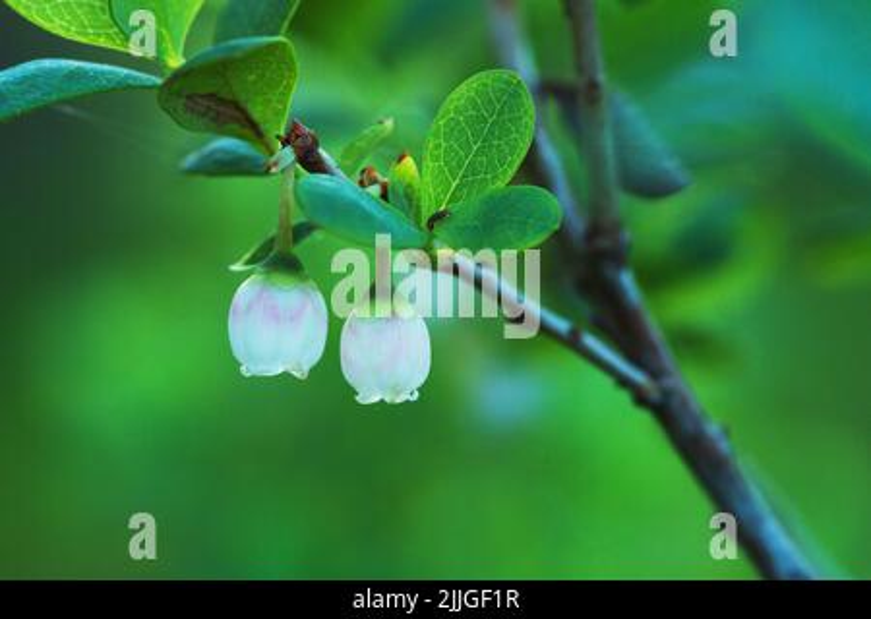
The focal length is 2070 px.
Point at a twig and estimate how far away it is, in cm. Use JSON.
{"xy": [515, 298], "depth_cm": 12.2}
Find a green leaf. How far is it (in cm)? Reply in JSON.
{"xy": [477, 140], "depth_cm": 10.8}
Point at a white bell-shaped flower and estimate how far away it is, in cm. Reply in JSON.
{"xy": [386, 353], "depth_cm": 11.4}
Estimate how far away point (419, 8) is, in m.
0.170
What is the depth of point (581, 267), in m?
0.140
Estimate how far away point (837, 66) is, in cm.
14.4
